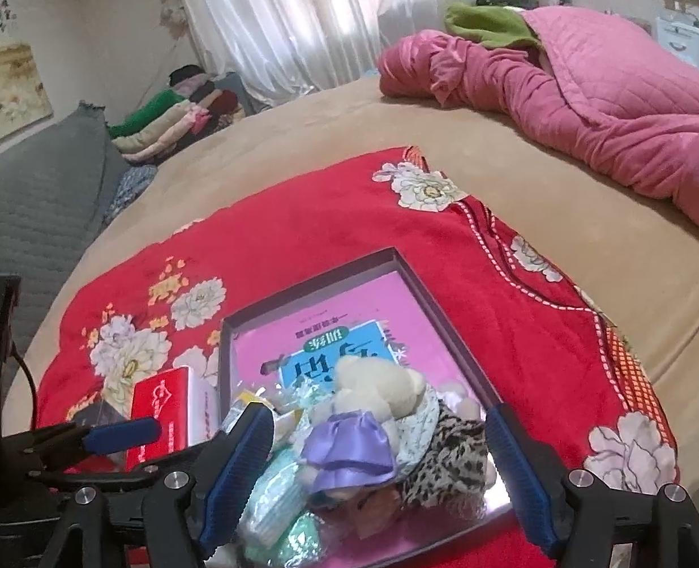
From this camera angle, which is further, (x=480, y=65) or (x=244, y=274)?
(x=480, y=65)

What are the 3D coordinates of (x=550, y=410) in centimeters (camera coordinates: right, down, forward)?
(15.6, 9.7, 22.7)

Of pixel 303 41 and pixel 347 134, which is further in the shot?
pixel 303 41

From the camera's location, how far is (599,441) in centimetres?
19.4

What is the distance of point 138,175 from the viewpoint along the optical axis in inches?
56.86

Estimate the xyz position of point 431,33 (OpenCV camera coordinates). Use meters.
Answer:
(0.244, -0.841, 0.918)

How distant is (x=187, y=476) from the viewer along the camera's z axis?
0.246 ft

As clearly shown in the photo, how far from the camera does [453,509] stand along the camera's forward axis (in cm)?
18.3

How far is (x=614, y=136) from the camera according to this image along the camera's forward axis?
0.391 metres

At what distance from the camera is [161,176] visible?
54.43 inches

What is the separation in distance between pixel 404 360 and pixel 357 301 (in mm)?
100

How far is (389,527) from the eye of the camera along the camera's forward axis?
20.6cm

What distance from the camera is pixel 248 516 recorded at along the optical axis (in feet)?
0.586

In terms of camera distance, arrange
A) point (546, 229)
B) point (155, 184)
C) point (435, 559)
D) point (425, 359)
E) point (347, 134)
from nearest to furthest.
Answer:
point (435, 559) < point (425, 359) < point (546, 229) < point (347, 134) < point (155, 184)

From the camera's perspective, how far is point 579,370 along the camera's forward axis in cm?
24.6

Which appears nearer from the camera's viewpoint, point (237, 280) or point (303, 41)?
point (237, 280)

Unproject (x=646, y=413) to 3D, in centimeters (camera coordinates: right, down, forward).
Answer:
(23.3, 9.8, 18.8)

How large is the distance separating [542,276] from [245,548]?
36.3cm

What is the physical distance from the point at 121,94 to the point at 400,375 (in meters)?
2.835

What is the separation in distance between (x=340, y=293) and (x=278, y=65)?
257.1 cm

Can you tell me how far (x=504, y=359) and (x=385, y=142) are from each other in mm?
629

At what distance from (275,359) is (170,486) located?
0.299m

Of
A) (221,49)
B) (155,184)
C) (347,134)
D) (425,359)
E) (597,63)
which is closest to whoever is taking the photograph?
(425,359)
